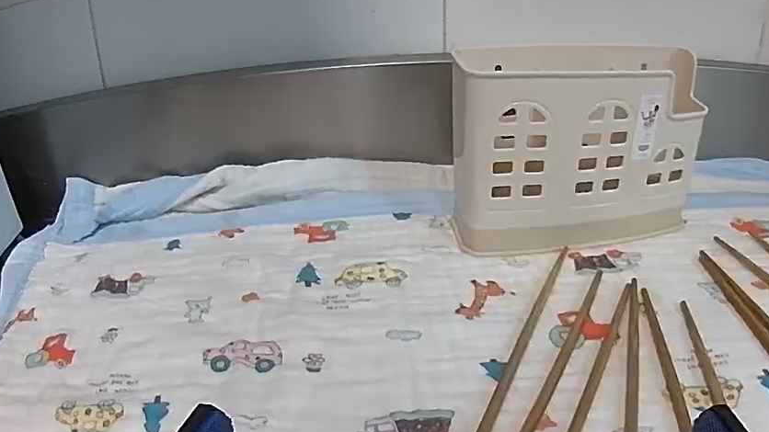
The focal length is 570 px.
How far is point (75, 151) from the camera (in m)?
0.46
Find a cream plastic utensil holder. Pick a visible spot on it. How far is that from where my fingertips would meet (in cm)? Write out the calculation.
Where the fingertips would meet: pixel (461, 399), depth ~ 13.1 cm
Cream plastic utensil holder: pixel (576, 143), depth ~ 38.4 cm
Forward = object depth - fingertip depth = 38.4 - 13.1 = 25.3 cm
Right of the fingertips ~ 7.9 cm
Down from the fingertips ~ -10.9 cm
Straight-line distance = sqrt(forward**2 + right**2 + down**2) = sqrt(25.3**2 + 7.9**2 + (-10.9)**2) = 28.7 cm
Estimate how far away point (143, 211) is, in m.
0.46
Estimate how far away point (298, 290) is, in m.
0.39
